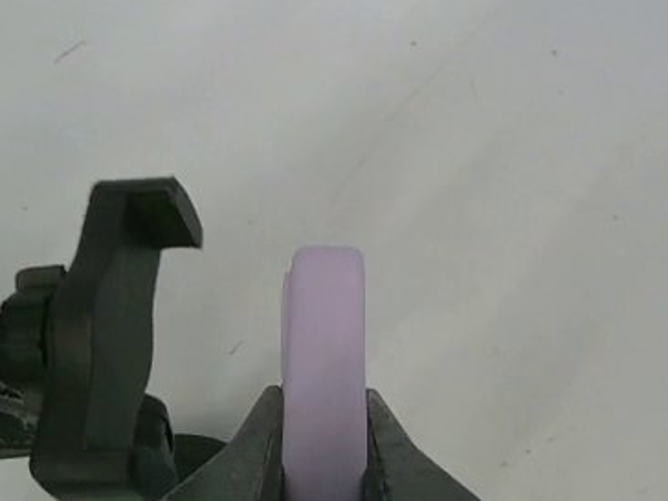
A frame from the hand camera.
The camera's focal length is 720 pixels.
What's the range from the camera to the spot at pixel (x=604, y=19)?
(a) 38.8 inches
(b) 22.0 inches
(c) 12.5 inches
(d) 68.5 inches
(b)
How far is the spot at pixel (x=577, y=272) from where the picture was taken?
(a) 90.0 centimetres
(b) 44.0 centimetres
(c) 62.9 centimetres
(b)
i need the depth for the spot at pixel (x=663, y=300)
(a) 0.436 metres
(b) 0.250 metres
(a)
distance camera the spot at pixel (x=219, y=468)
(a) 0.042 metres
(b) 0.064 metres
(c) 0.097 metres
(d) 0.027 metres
(c)
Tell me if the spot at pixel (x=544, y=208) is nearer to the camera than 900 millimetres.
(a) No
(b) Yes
(b)
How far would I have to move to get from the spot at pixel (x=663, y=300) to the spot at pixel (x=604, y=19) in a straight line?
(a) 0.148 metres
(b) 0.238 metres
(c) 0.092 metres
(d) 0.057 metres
(b)
